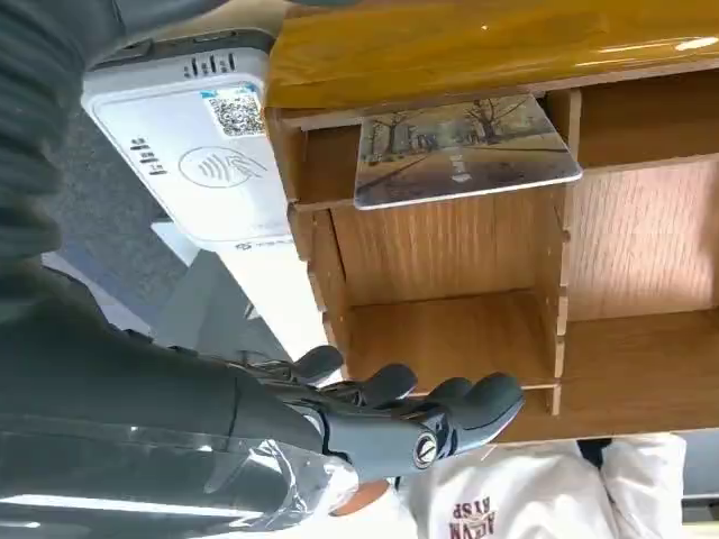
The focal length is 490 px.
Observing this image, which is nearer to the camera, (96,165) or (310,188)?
(310,188)

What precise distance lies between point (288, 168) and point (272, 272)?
0.20m

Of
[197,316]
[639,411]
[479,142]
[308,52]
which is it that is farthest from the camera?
[197,316]

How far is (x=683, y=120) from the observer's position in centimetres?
16.3

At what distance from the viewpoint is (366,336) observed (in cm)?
24.9

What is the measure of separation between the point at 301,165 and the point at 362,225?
0.06m

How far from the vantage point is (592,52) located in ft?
0.46

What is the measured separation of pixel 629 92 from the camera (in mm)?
175

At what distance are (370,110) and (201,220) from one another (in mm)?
141

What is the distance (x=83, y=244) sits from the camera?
5.351 ft

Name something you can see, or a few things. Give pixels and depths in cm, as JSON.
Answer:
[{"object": "card", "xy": [462, 148], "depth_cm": 12.7}]

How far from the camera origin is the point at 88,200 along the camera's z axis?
144.4cm

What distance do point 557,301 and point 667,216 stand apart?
7.5cm

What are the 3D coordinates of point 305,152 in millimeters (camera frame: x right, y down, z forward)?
(-20, -45, 186)

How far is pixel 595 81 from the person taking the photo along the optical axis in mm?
145

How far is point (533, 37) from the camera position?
0.489ft

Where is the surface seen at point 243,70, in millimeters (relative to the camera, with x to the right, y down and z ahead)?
(-45, -78, 191)

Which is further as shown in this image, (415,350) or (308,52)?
(415,350)
